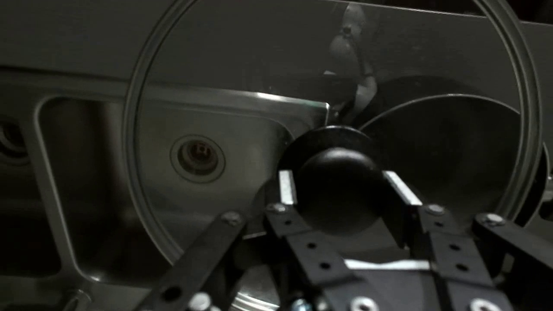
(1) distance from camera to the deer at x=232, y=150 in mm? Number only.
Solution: No deer visible
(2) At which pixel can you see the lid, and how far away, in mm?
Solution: x=337, y=190, 157 mm
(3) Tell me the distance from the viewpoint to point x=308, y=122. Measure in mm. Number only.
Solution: 419
